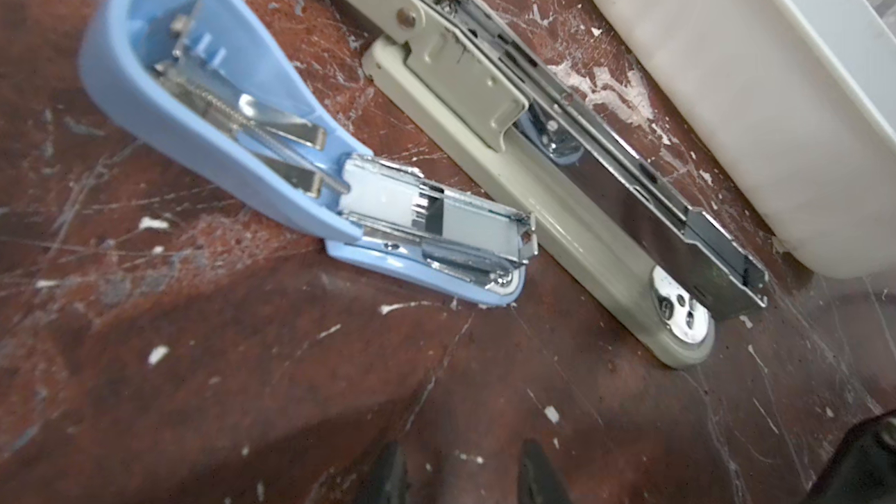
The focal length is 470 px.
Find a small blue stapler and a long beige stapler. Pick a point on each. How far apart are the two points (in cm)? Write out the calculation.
Small blue stapler: at (296, 170), depth ≈ 9.7 cm
Long beige stapler: at (448, 62), depth ≈ 13.8 cm
Gap across the image ≈ 4.4 cm
Depth gap = 13.8 − 9.7 = 4.1 cm
Distance = √(gap across the image² + depth gap²) = √(4.4² + 4.1²) = 6.0 cm
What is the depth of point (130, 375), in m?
0.088
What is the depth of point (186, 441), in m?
0.088
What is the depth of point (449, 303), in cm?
12.9
